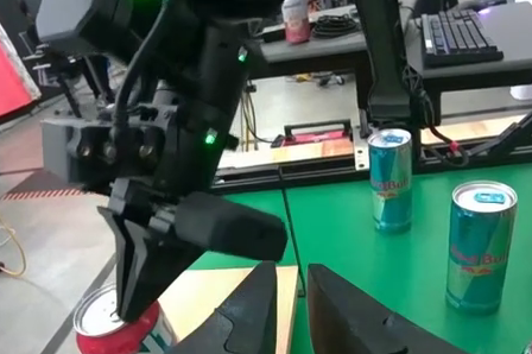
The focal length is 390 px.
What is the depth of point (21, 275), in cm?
220.7
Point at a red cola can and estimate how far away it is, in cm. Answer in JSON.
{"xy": [112, 337], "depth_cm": 27.5}
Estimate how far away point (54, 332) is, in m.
1.751
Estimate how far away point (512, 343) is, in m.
0.364
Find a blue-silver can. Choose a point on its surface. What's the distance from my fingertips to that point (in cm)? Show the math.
Where the fingertips would meet: pixel (292, 278), depth: about 11.0 cm
Blue-silver can: pixel (388, 140), depth: about 47.8 cm
Forward = object depth - fingertip depth = 47.8 - 11.0 = 36.8 cm
Right of the fingertips: about 15.5 cm
Down from the fingertips: about -10.7 cm
Straight-line distance = sqrt(forward^2 + right^2 + down^2) = sqrt(36.8^2 + 15.5^2 + (-10.7)^2) = 41.3 cm
